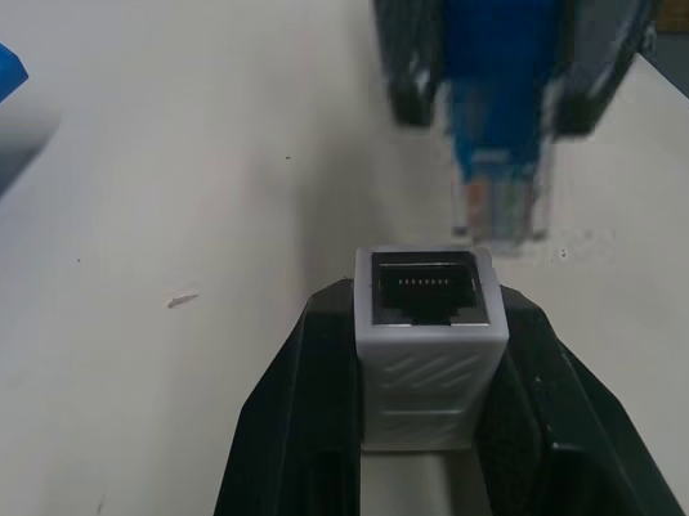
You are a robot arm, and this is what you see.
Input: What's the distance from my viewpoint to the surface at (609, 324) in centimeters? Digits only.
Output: 11.0
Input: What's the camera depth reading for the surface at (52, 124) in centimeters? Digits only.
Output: 18.5
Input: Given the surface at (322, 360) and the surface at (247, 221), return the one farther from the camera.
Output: surface at (247, 221)
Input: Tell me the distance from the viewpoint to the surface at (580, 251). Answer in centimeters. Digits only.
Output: 12.7
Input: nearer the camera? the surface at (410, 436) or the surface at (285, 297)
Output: surface at (410, 436)
